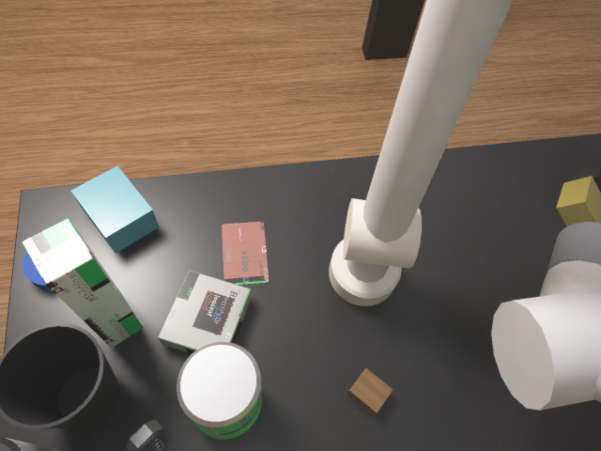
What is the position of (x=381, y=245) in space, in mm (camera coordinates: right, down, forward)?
(82, 20, 487)

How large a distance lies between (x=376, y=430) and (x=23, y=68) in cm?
158.7

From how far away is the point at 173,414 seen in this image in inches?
20.58

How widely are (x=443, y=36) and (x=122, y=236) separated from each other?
1.438 ft

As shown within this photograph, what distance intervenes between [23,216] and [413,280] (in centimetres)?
49.6

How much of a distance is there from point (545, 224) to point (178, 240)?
50.2 centimetres

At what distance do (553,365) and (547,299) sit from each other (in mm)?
62

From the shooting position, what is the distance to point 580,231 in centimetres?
45.8

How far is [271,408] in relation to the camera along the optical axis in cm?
53.1

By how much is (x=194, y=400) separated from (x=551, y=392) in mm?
291

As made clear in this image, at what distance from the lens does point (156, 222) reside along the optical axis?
2.023ft

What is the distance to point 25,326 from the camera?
559 mm

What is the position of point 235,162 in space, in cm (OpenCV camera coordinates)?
(-19.3, -18.8, 145.7)

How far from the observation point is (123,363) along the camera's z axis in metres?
0.545

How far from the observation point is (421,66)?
32.6 centimetres

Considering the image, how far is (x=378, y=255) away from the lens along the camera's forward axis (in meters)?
0.494

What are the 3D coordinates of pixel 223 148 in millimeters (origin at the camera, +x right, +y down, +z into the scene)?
(-232, -230, 1477)

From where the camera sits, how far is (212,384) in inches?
17.09
